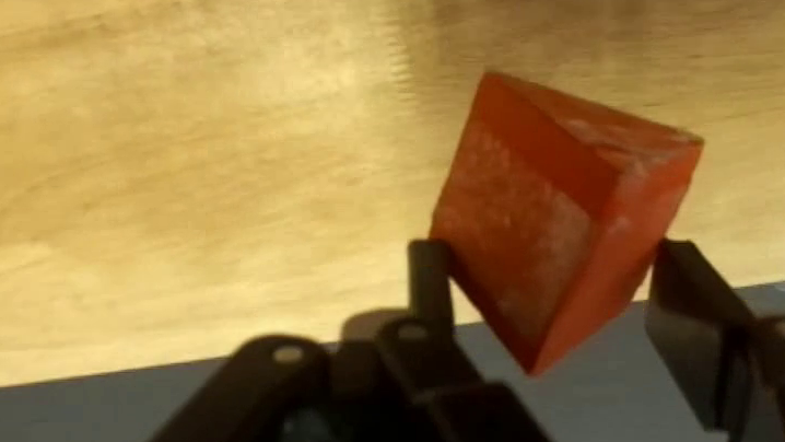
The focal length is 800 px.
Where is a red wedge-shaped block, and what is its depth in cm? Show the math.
Pixel: (548, 210)
Edges: (508, 348), (595, 104)
Apparent span = √((595 − 508)² + (348 − 104)²) = 259 px
Real span ≈ 4.7 cm
Depth = focal length × real span / apparent span = 800 × 4.7 / 259 = 14.5 cm
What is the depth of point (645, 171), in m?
0.13
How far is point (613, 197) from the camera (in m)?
0.13
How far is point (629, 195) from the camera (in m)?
0.13
